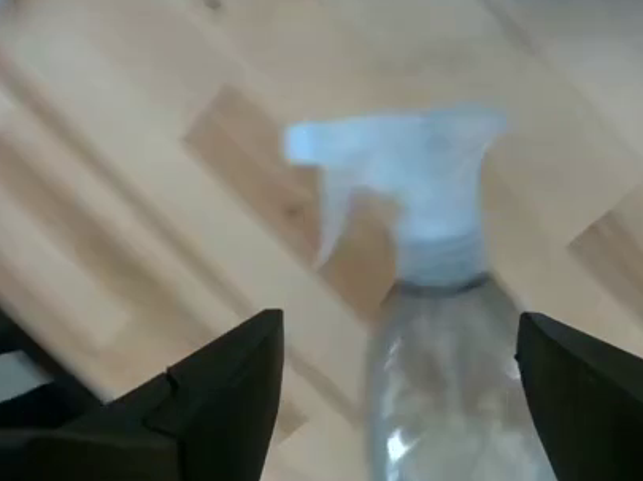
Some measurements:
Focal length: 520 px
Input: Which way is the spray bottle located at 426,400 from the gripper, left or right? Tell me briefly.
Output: Compared with the jaws, the spray bottle located at 426,400 is off to the right.
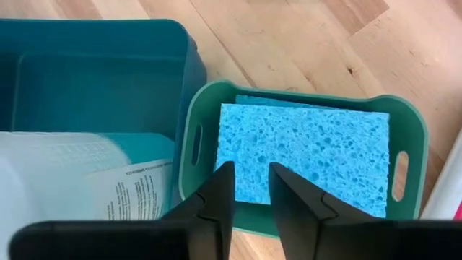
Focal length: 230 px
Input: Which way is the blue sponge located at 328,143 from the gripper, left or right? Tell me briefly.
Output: Compared with the jaws, the blue sponge located at 328,143 is off to the right.
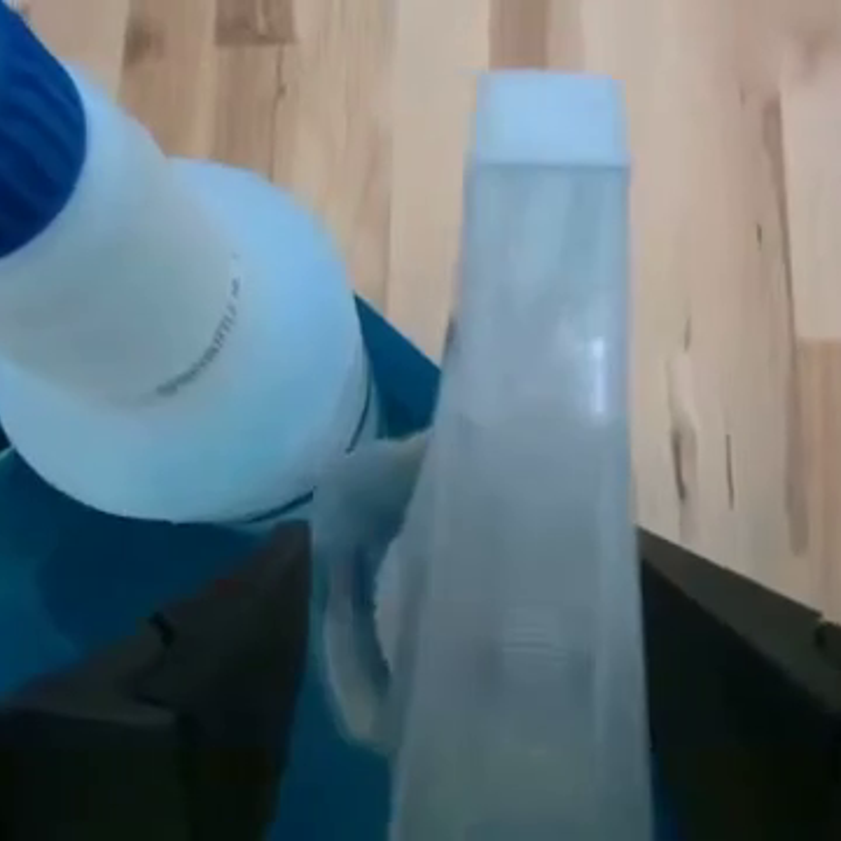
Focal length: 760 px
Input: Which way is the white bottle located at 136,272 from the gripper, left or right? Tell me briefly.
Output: Compared with the jaws, the white bottle located at 136,272 is off to the left.
